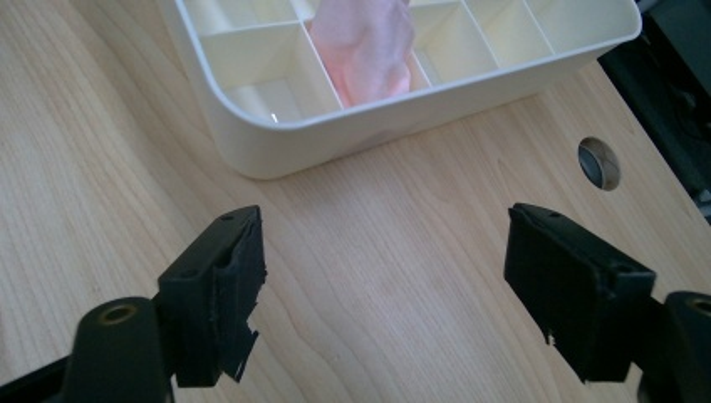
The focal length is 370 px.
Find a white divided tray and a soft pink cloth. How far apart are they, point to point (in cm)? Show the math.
White divided tray: pixel (505, 52), depth: about 28.0 cm
Soft pink cloth: pixel (361, 29), depth: about 17.8 cm
Offset across the image: about 11.7 cm
Depth offset = 28.0 - 17.8 = 10.2 cm
Distance = sqrt(offset across the image^2 + depth offset^2) = sqrt(11.7^2 + 10.2^2) = 15.5 cm
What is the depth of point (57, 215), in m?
0.17
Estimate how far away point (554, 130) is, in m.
0.30
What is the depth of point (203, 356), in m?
0.07
